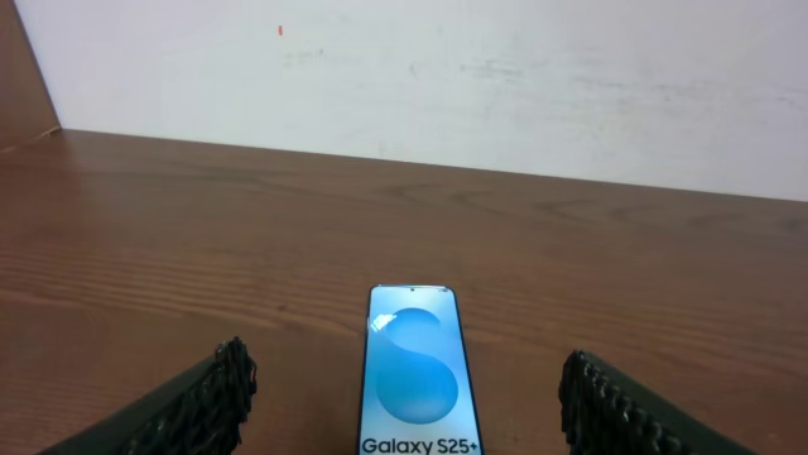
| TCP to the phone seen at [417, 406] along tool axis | 11.5 centimeters |
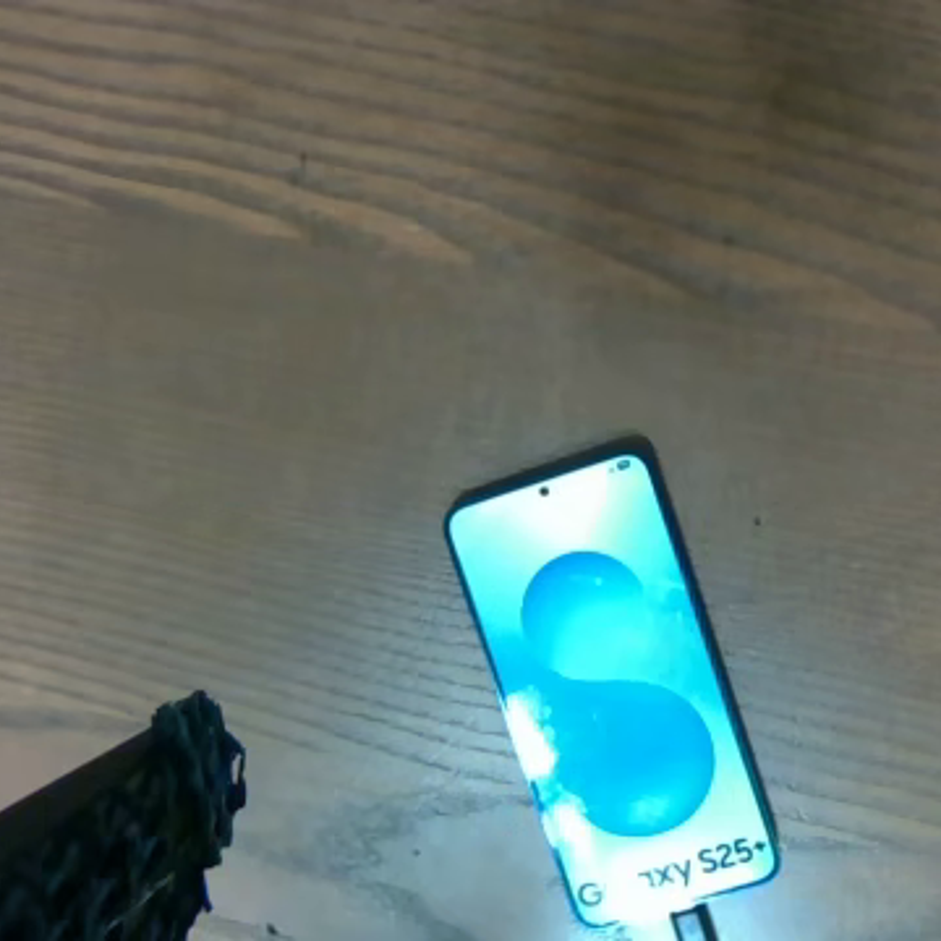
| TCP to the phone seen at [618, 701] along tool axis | 15.6 centimeters |
